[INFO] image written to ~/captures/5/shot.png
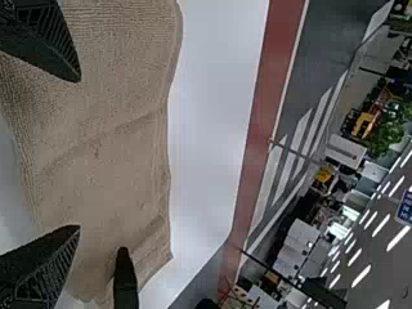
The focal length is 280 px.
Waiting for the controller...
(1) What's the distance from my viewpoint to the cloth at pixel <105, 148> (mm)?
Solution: Looks like 291 mm.
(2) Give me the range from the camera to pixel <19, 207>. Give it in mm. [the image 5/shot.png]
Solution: Approximately 244 mm.
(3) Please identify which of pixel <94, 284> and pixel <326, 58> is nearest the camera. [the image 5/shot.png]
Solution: That would be pixel <94, 284>.
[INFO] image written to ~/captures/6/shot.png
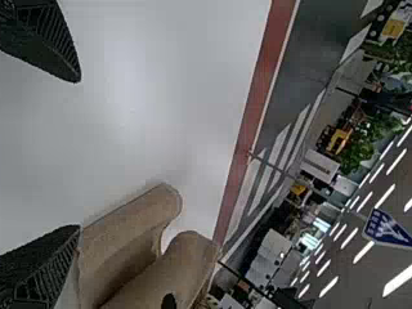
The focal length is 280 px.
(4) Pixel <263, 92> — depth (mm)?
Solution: Somewhere near 2990 mm.
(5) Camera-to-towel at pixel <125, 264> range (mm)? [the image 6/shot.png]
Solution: Its depth is about 389 mm.
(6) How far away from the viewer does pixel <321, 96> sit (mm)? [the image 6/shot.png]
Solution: Around 5615 mm.
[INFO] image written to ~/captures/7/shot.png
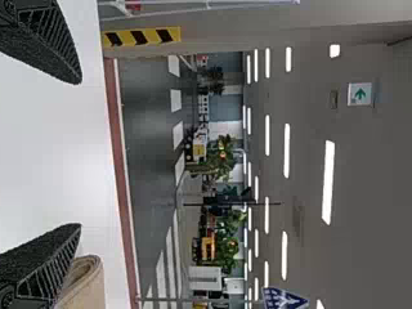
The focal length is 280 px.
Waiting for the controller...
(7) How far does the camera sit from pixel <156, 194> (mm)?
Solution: Around 4376 mm.
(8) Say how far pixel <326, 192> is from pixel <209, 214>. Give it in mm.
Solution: That's roughly 3307 mm.
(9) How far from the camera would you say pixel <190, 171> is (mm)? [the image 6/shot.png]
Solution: Roughly 500 mm from the viewpoint.
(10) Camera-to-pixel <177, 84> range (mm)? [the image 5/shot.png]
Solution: Depth: 346 mm.
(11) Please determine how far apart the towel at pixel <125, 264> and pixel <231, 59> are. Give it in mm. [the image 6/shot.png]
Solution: The distance is about 335 mm.
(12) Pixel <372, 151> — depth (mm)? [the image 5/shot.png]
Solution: Looks like 7819 mm.
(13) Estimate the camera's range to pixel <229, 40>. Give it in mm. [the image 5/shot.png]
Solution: 398 mm, roughly.
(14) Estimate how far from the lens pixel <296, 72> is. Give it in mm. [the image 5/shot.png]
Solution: Around 3206 mm.
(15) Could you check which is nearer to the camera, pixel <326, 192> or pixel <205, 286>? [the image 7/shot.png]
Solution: Pixel <326, 192>, I think.
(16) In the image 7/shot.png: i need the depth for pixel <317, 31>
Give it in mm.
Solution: It's roughly 2047 mm from the lens.
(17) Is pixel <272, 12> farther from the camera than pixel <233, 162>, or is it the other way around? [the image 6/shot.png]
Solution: Pixel <233, 162> is further.
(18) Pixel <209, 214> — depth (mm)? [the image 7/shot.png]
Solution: 6898 mm.
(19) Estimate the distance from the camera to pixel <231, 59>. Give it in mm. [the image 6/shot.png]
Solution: It's roughly 418 mm from the lens.
